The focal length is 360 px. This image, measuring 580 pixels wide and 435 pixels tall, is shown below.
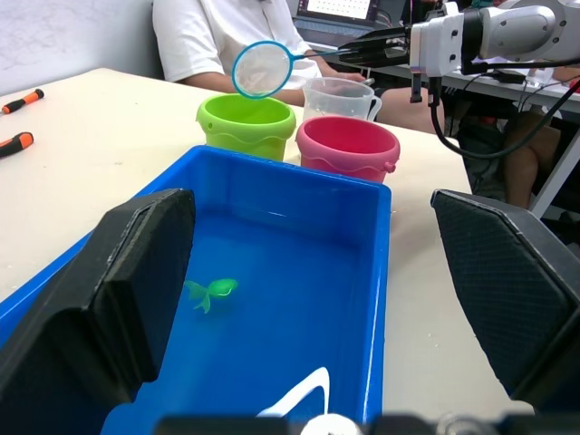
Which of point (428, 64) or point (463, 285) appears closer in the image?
point (463, 285)

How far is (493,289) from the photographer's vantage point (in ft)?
0.235

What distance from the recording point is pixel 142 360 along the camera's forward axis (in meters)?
0.067

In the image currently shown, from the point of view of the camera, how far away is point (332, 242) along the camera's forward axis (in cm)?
35.0

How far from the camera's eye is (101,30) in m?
0.780

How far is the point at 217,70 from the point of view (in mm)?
843

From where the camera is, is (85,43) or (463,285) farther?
(85,43)

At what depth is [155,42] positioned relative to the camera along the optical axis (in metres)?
0.899

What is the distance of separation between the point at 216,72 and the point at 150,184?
0.652 meters

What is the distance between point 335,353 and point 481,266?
0.633 ft

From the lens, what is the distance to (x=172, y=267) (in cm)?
7.8

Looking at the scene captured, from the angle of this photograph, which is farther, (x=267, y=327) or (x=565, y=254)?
(x=267, y=327)

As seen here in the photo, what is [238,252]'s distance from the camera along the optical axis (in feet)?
1.074

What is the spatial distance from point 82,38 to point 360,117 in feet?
2.164

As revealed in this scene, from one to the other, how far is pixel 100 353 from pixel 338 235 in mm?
296

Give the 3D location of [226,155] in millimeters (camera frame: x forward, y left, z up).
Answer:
(337, 59, 57)

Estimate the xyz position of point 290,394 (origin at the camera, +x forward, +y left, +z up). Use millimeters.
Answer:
(220, -1, -111)
